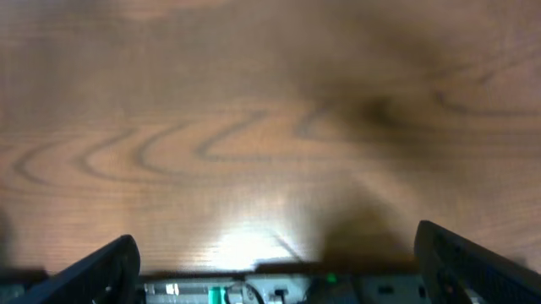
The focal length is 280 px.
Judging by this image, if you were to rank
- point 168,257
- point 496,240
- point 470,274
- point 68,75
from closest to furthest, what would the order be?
1. point 470,274
2. point 496,240
3. point 168,257
4. point 68,75

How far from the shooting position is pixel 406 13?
35.6 cm

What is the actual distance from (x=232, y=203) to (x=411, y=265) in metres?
0.286

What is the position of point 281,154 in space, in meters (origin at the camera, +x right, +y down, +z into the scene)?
(0.018, 0.004, 0.357)

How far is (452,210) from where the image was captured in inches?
12.27

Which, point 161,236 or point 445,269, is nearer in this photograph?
point 445,269

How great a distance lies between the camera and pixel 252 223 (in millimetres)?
350

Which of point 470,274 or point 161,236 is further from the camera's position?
point 161,236

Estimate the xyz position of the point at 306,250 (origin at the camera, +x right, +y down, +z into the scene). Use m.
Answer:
(0.047, 0.121, 0.333)

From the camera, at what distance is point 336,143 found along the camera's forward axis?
347mm

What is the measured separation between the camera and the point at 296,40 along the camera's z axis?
0.378 metres

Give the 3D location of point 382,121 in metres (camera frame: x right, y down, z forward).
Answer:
(0.143, -0.037, 0.341)

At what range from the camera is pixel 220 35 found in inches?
15.76

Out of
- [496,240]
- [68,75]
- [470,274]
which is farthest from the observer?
[68,75]

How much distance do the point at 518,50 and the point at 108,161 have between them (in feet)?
1.827

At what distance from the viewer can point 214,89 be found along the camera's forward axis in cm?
38.9

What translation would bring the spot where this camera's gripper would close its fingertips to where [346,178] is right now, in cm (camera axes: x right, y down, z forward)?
(9.6, -0.1, 24.3)

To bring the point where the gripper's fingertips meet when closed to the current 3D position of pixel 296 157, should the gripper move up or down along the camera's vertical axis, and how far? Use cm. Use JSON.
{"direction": "up", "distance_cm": 2.6}

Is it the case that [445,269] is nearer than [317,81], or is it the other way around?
[445,269]

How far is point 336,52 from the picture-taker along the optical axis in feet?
1.197

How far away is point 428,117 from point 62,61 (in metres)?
0.556

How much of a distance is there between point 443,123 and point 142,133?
401 mm

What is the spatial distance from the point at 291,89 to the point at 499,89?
24.8 centimetres

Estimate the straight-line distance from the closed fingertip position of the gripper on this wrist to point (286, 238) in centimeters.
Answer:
25.6

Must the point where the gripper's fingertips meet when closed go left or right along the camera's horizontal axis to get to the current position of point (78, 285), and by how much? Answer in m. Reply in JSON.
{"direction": "left", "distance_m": 0.043}

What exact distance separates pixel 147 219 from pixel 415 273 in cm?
36.4

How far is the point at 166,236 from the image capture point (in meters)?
0.368
